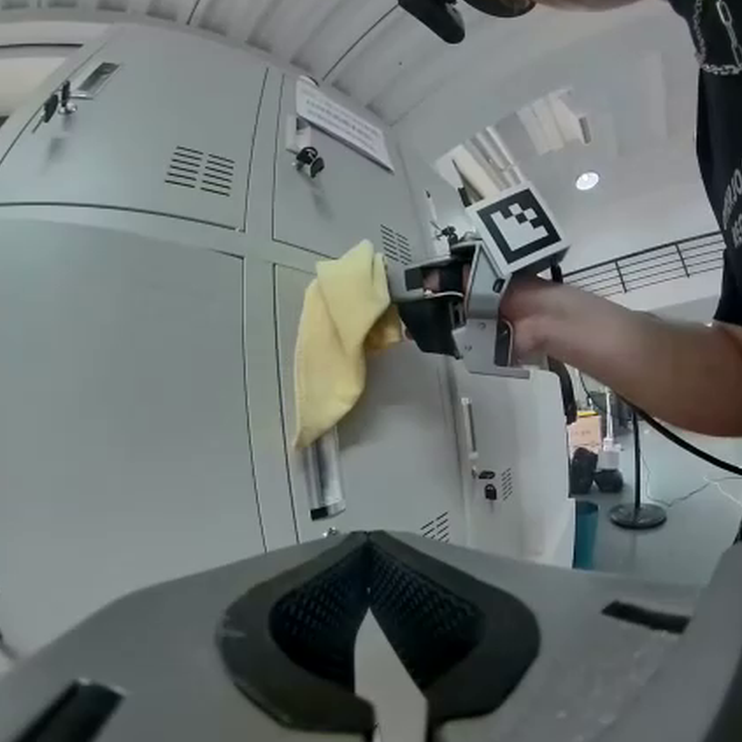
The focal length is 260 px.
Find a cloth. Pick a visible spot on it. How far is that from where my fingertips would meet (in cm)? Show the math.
Where the fingertips would meet: at (380, 523), depth ≈ 11.0 cm
Cloth: at (335, 334), depth ≈ 24.0 cm
Ahead = object depth - fingertip depth = 24.0 - 11.0 = 13.0 cm
Right of the fingertips ≈ -3.2 cm
Down from the fingertips ≈ -11.6 cm
Distance = √(ahead² + right² + down²) = √(13.0² + (-3.2)² + (-11.6)²) = 17.7 cm
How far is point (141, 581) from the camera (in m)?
0.130
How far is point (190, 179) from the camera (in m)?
0.187
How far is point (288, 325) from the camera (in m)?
0.246
